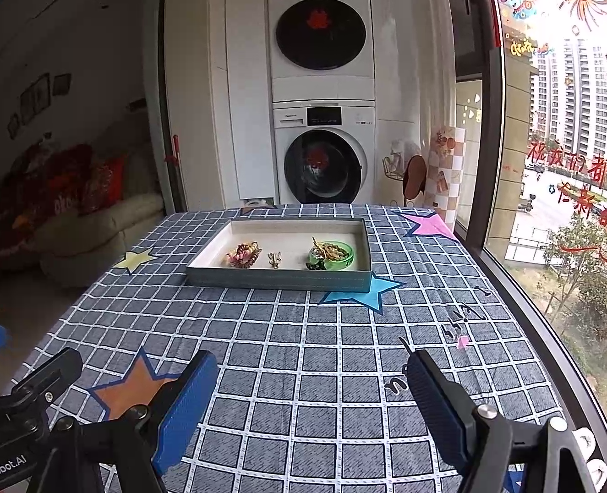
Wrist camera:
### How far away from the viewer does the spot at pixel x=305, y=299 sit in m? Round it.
0.40 meters.

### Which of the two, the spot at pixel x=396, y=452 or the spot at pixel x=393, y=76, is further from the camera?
The spot at pixel x=393, y=76.

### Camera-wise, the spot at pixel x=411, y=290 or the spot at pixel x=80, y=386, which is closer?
The spot at pixel x=80, y=386.

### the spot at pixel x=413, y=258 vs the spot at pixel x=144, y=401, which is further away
The spot at pixel x=413, y=258.

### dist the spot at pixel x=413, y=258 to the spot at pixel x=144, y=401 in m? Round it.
0.47 meters.

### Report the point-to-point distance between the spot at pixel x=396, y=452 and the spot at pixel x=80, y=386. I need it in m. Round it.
0.38 meters.

